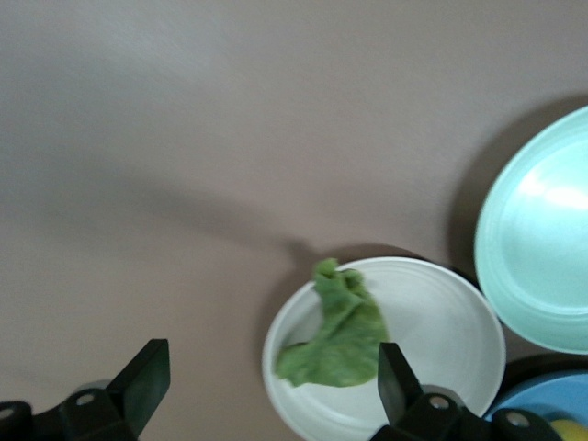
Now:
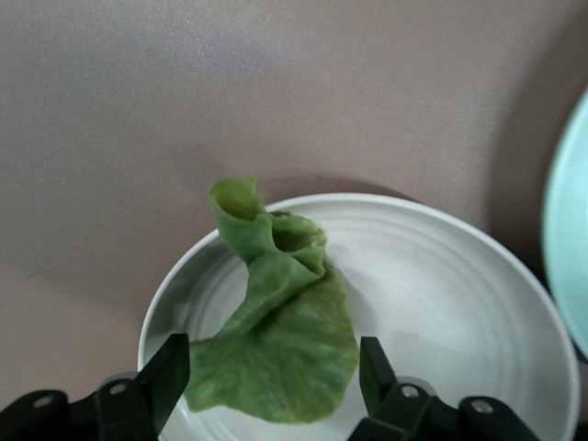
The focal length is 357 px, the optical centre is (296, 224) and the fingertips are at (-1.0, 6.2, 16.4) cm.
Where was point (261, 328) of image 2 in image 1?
[334, 332]
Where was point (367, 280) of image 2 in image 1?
[388, 296]
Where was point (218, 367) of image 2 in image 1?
[308, 359]
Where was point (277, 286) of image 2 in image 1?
[343, 309]
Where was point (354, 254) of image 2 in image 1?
[379, 283]
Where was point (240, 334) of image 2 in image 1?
[322, 338]
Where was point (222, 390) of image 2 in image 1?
[309, 373]
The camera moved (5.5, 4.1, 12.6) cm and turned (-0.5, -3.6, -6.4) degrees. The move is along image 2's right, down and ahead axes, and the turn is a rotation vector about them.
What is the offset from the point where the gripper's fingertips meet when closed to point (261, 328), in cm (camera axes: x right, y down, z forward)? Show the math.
Same point in image 1: (334, 332)
Lens distortion: small
Without the rotation = (334, 332) rotated by (0.5, 3.6, 6.4) degrees = (344, 334)
Shift in x = 344 - 261 = 83 px
Pixels from centre = 344 - 296 = 48 px
Depth = (focal length * move right - pixels from centre * move ahead) / shift = (357 * 5.5 - 48 * 12.6) / 83 = (1963.5 - 604.8) / 83 = 1358.7 / 83 = 16.4 cm
Right of the camera = (x - centre x) * depth / focal length = (261 - 296) * 16.4 / 357 = -1.6 cm
Down from the camera = (y - centre y) * depth / focal length = (328 - 224) * 16.4 / 357 = 4.8 cm
Offset = (right, down, depth) - fingertips = (-1.6, 4.8, 16.4) - (-1.0, 6.2, 16.4) = (-0.6, -1.4, 0.0) cm
Between the fingers? maybe
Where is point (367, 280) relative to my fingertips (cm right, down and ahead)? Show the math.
Same point in image 1: (388, 296)
Lens distortion: small
Without the rotation = (388, 296) rotated by (0.5, 3.6, 6.4) degrees = (403, 305)
Shift in x = 403 - 367 = 36 px
Pixels from centre = 403 - 296 = 107 px
Depth = (focal length * move right - pixels from centre * move ahead) / shift = (357 * 5.5 - 107 * 12.6) / 36 = (1963.5 - 1348.2) / 36 = 615.3 / 36 = 17.1 cm
Right of the camera = (x - centre x) * depth / focal length = (367 - 296) * 17.1 / 357 = 3.4 cm
Down from the camera = (y - centre y) * depth / focal length = (280 - 224) * 17.1 / 357 = 2.7 cm
Offset = (right, down, depth) - fingertips = (3.4, 2.7, 17.1) - (-1.0, 6.2, 16.4) = (4.4, -3.5, 0.7) cm
Between the fingers? no
